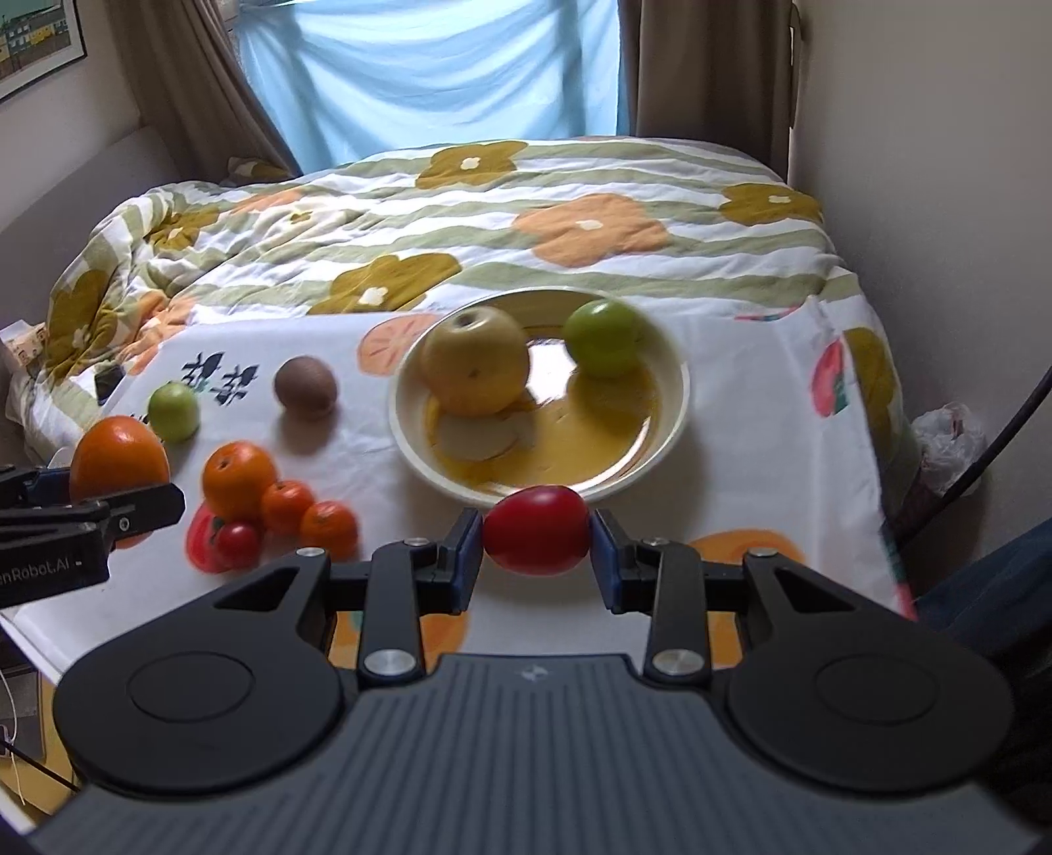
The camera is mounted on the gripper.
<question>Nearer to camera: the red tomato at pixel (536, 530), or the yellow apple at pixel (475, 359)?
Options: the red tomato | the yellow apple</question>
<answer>the red tomato</answer>
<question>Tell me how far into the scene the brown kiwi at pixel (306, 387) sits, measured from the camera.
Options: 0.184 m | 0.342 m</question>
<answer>0.342 m</answer>
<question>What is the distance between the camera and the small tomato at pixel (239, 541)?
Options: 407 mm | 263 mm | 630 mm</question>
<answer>263 mm</answer>
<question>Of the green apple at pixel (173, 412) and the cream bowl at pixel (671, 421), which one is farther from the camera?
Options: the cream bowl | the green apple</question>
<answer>the green apple</answer>
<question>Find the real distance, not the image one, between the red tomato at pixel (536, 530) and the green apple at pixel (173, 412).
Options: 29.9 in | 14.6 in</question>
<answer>14.6 in</answer>
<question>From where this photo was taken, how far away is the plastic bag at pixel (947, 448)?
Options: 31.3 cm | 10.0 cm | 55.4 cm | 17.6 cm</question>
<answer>55.4 cm</answer>
